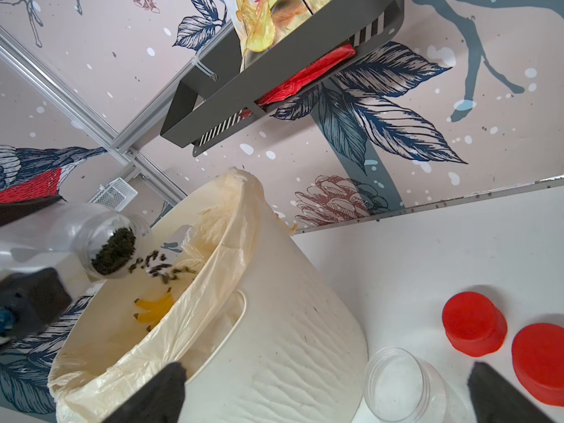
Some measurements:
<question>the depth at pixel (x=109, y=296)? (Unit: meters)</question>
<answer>0.42 meters</answer>
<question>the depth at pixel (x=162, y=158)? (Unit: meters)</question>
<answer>0.86 meters</answer>
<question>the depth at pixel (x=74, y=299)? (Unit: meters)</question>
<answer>0.23 meters</answer>
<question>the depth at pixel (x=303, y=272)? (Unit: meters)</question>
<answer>0.35 meters</answer>
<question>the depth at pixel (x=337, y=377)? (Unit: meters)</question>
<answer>0.35 meters</answer>
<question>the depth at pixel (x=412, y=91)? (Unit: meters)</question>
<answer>0.43 meters</answer>
